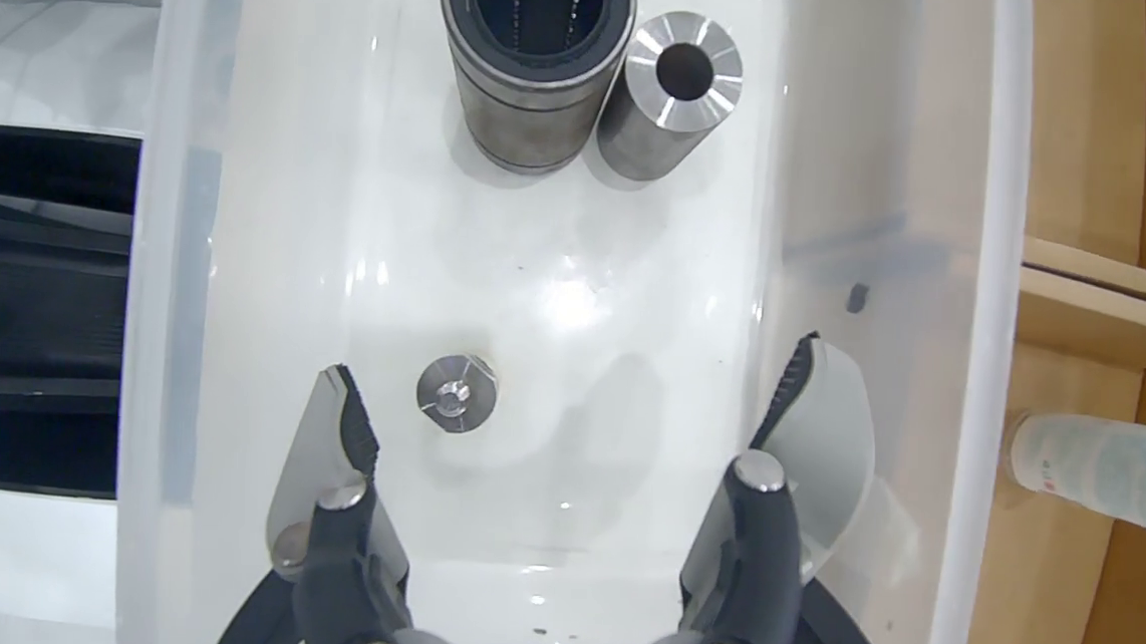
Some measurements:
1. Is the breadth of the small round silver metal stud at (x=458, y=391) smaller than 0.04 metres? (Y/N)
Y
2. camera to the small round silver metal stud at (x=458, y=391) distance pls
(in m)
0.15
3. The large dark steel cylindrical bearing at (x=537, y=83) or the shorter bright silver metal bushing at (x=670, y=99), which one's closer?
large dark steel cylindrical bearing
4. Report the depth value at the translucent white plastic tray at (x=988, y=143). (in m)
0.11
